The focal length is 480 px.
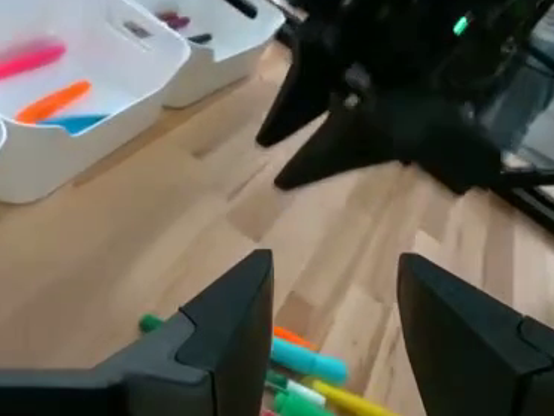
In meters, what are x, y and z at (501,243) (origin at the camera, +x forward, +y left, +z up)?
(0.599, -0.285, -0.045)

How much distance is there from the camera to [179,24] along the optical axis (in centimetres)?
58.8

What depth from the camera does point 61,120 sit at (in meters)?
0.40

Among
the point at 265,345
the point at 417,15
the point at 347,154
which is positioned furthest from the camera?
the point at 347,154

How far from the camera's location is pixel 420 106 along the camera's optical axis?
0.21 meters

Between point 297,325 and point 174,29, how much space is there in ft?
1.30

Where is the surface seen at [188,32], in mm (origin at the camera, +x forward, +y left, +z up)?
(593, 108, 217)

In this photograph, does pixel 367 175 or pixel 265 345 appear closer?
pixel 265 345

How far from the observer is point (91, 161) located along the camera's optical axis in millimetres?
387

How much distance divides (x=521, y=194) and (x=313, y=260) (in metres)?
0.41

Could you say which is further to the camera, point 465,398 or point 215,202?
point 215,202

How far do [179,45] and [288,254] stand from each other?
0.21m

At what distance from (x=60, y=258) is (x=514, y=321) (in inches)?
12.42

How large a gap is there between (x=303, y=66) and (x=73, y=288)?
0.20 m

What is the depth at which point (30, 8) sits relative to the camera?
411mm

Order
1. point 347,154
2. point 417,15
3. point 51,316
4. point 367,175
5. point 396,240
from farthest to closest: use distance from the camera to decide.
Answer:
point 367,175, point 396,240, point 51,316, point 347,154, point 417,15

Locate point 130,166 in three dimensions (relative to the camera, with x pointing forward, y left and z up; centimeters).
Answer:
(41.4, 12.3, 3.5)

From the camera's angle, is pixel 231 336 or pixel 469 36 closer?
pixel 231 336

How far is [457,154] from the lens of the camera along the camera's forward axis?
211 mm

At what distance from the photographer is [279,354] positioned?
34.0 cm

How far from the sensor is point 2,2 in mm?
380

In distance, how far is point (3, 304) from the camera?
0.29 m

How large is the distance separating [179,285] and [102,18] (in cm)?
26.3
